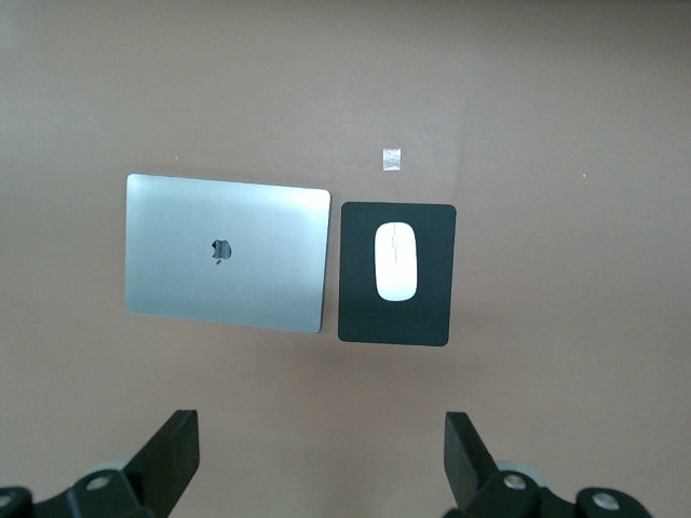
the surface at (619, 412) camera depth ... 60.8cm.
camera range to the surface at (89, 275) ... 64.5cm.
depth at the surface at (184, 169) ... 61.3cm.
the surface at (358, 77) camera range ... 57.8cm.
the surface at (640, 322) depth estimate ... 58.9cm.
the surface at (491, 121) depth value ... 57.1cm.
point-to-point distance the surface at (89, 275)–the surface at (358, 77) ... 50.6cm.
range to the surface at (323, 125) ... 59.0cm.
